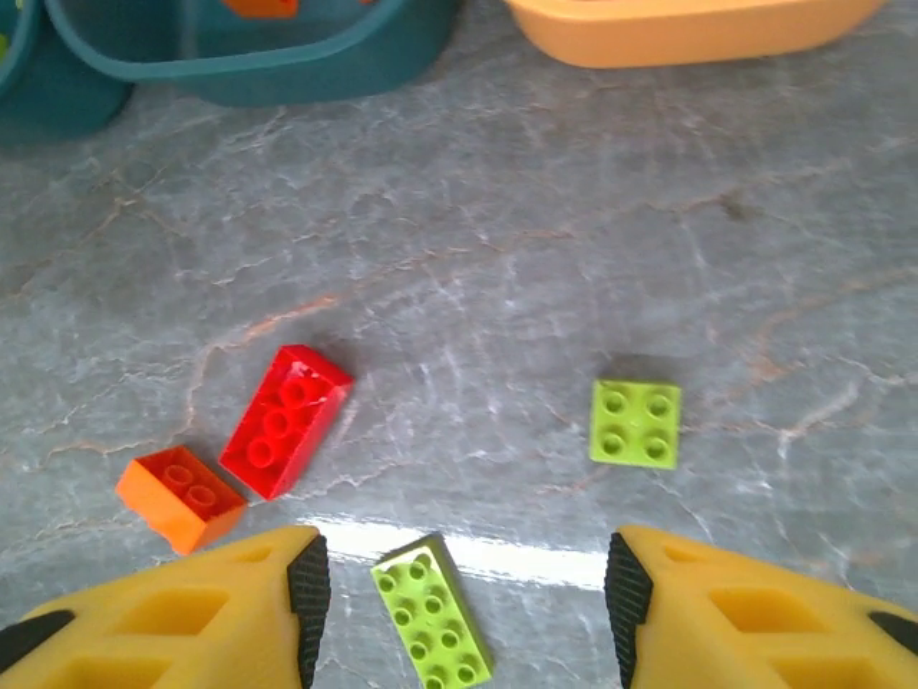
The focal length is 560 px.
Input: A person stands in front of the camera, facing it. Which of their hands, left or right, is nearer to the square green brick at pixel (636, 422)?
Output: Left.
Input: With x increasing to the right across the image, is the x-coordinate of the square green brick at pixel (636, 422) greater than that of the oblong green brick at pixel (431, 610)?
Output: Yes.
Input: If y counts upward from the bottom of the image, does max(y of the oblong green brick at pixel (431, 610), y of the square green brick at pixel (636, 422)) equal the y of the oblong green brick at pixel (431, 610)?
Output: No.
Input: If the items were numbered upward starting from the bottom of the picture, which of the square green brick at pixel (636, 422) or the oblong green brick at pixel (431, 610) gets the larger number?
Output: The square green brick.
